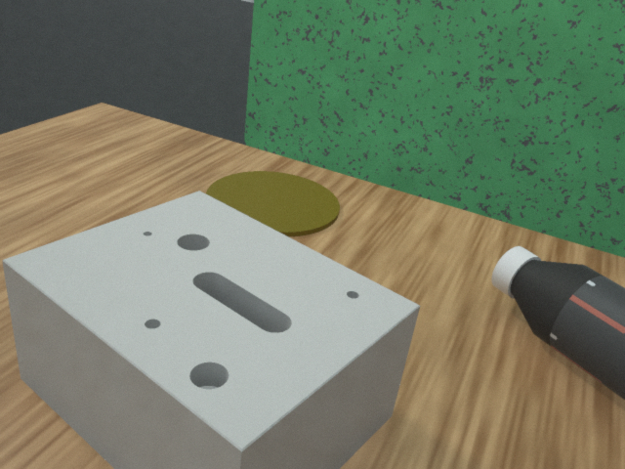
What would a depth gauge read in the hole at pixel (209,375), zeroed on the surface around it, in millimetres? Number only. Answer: 11
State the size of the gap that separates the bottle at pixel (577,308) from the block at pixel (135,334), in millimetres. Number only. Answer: 105
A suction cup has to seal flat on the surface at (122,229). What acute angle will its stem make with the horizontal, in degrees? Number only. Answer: 90
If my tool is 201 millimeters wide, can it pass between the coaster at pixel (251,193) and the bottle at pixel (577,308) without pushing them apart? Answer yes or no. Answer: no
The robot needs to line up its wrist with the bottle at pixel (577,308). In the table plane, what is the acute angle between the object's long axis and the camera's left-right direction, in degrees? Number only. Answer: 56
